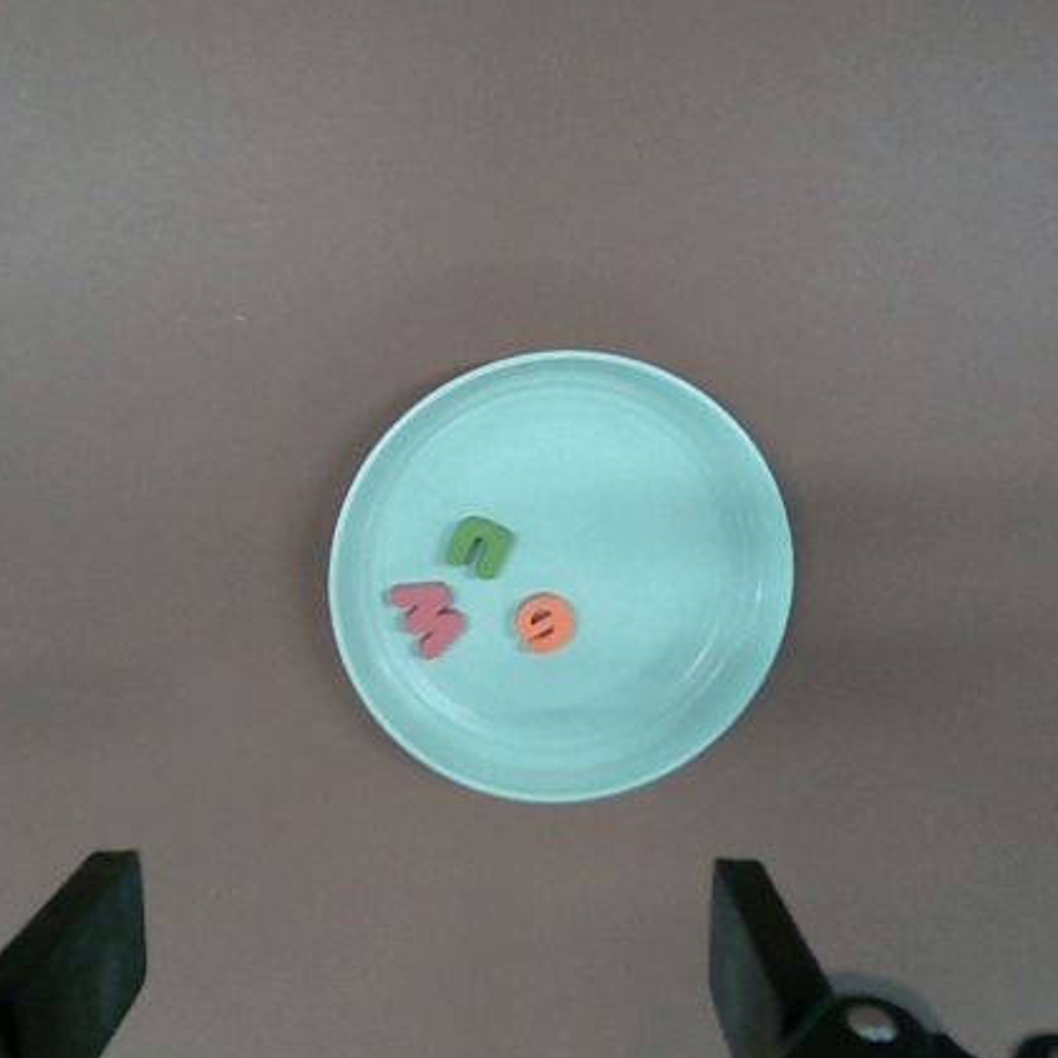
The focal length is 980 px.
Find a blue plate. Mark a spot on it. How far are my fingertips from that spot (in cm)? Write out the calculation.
Where the fingertips would meet: at (436, 880), depth ~ 16.4 cm
Blue plate: at (641, 507), depth ~ 42.8 cm
Forward = object depth - fingertip depth = 42.8 - 16.4 = 26.4 cm
Right of the fingertips ~ 7.3 cm
Down from the fingertips ~ -6.8 cm
Distance = sqrt(forward**2 + right**2 + down**2) = sqrt(26.4**2 + 7.3**2 + (-6.8)**2) = 28.2 cm
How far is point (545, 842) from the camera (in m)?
0.465
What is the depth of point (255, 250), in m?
0.403
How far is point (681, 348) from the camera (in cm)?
42.2
